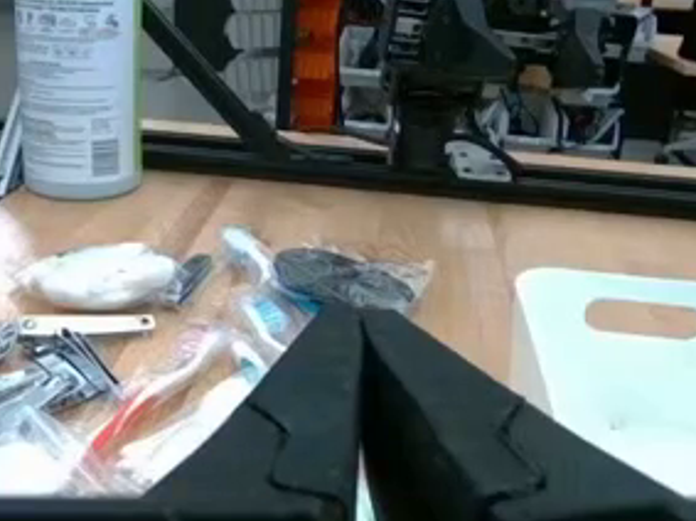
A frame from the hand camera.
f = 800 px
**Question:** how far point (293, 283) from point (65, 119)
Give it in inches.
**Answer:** 11.0 inches.

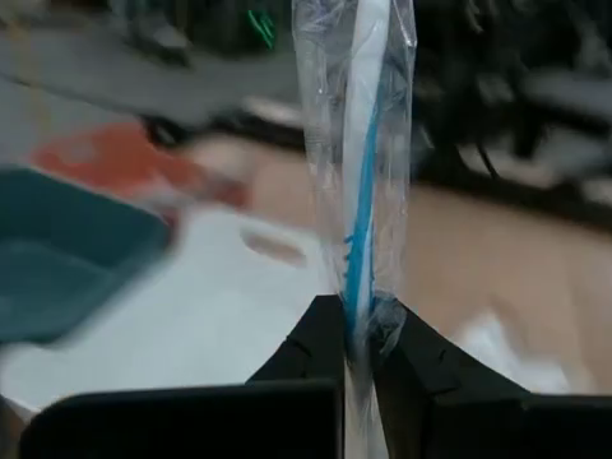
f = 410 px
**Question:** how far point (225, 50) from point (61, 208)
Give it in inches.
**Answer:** 193.6 inches.

